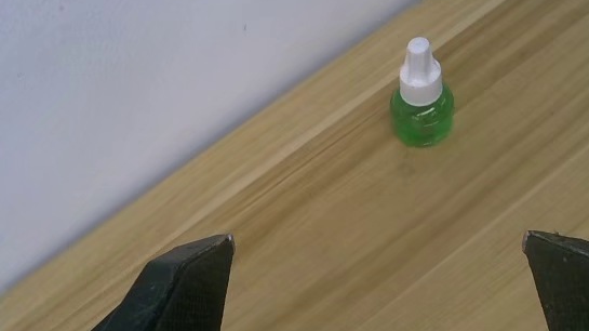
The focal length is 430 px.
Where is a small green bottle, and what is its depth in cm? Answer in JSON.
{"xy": [424, 102], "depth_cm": 27.7}
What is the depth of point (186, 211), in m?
0.355
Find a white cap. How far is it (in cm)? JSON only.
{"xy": [422, 70], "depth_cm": 25.8}
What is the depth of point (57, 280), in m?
0.350
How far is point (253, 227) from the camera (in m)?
0.334
